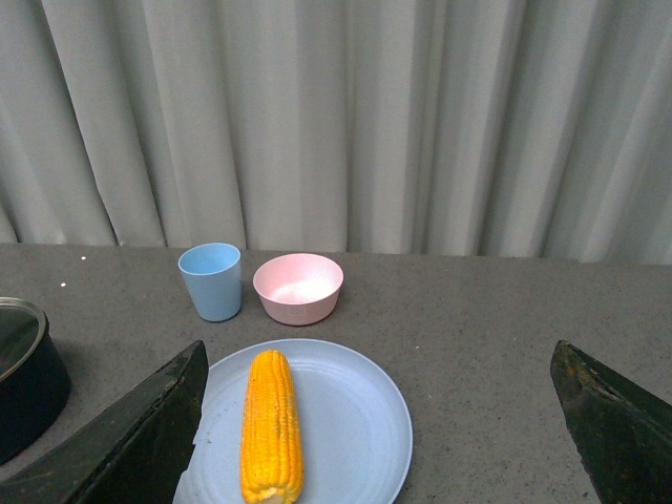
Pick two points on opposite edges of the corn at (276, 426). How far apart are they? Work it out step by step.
Real size ≈ 4.8 cm
Edges: (243, 426), (298, 426)
Size in pixels = 298 − 243 = 55 px
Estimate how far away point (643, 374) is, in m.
0.468
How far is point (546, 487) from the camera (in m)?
0.356
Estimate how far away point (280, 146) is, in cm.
62.3
